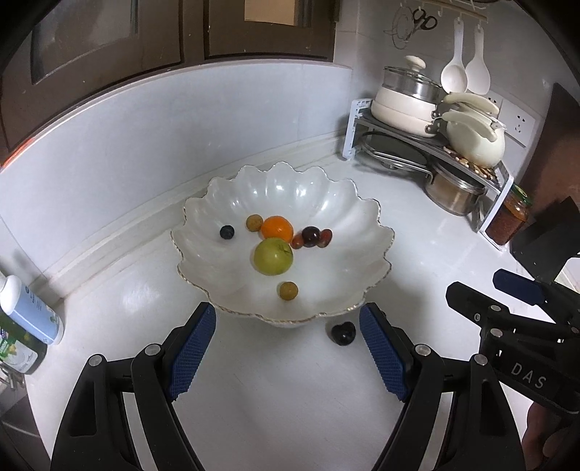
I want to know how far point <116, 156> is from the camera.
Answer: 22.8cm.
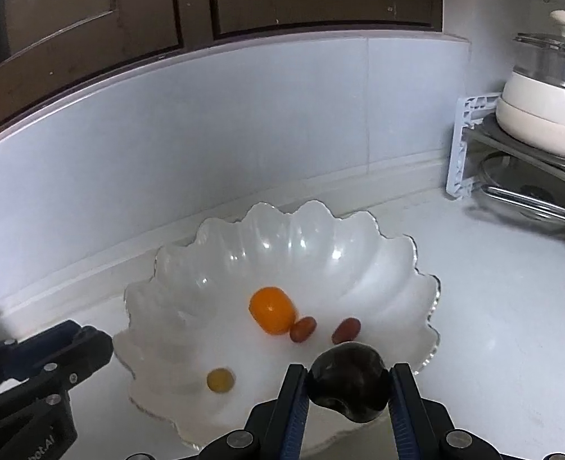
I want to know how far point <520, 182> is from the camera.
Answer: 48.5cm.
